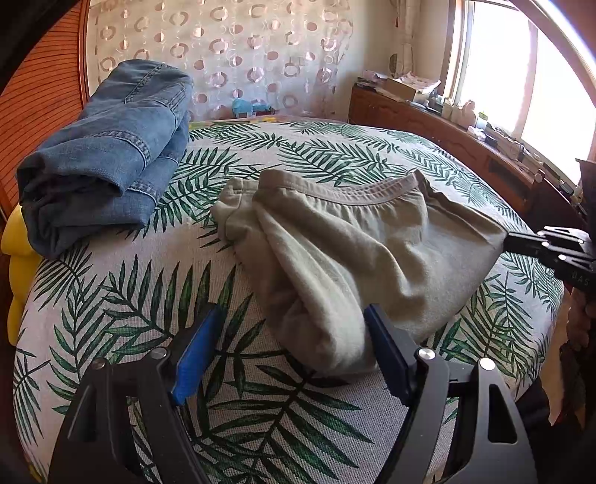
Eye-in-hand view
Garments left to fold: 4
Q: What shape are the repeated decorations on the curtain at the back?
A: Round, mostly rings
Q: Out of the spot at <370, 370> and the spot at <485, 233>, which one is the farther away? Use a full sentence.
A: Of the spot at <370, 370> and the spot at <485, 233>, the one with the larger depth is the spot at <485, 233>.
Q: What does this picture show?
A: A gripper reaches over a bed with a leaf-patterned cover, where a pair of folded jeans and another piece of clothing lie near a window.
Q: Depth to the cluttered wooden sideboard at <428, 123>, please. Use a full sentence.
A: The cluttered wooden sideboard at <428, 123> appears at a camera distance of 1.175 metres.
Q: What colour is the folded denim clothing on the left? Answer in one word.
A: Blue
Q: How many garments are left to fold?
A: There are 4 garments left to fold.
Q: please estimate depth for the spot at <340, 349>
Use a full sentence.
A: In this image, the depth of the spot at <340, 349> is roughly 0.085 metres.
